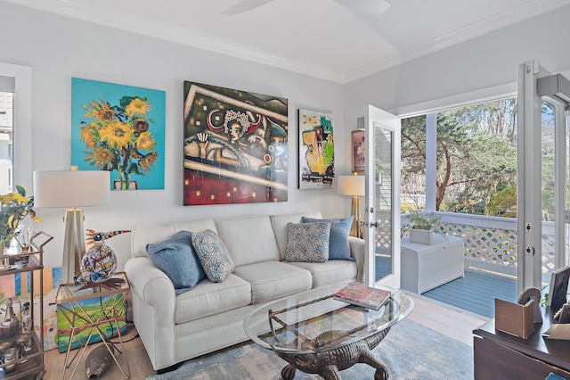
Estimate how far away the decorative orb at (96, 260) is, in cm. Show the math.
Endpoints: (80, 263), (117, 263)
Actual span ≈ 24.2 cm
Span in pixels = 117 - 80 = 37 px
Focal length ≈ 330 px
Distance from the camera = focal length × actual span / span in pixels = 330 × 24.2 / 37 = 215.8 cm
